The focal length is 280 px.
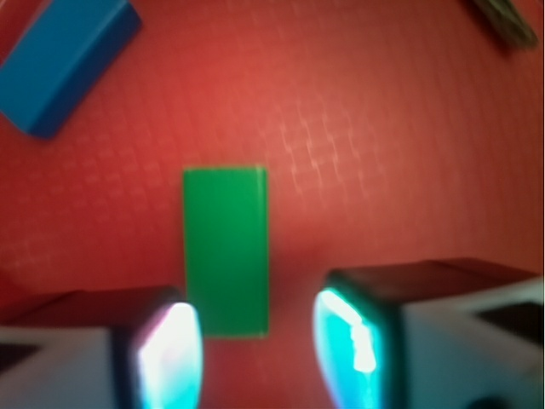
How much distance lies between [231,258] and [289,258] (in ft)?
0.081

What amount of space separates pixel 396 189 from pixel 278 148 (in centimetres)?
5.1

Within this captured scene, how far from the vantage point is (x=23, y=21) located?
0.107 m

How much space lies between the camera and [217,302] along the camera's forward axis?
10.6cm

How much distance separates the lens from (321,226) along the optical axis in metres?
0.114

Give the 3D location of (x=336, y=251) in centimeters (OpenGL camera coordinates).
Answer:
(3.2, -1.8, -11.4)

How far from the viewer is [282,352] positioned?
116 mm

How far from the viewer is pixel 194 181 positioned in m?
0.103

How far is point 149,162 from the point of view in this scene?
0.112 meters

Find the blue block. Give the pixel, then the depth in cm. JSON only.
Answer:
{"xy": [64, 64], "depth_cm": 9.8}

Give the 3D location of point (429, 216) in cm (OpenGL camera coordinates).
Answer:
(7.1, -0.3, -11.4)

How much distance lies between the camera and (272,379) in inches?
4.57

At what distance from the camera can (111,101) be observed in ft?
0.363

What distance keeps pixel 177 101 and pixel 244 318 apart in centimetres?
8.9

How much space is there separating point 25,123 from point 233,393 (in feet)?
0.450

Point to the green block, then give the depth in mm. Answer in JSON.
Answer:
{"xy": [226, 248], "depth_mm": 105}
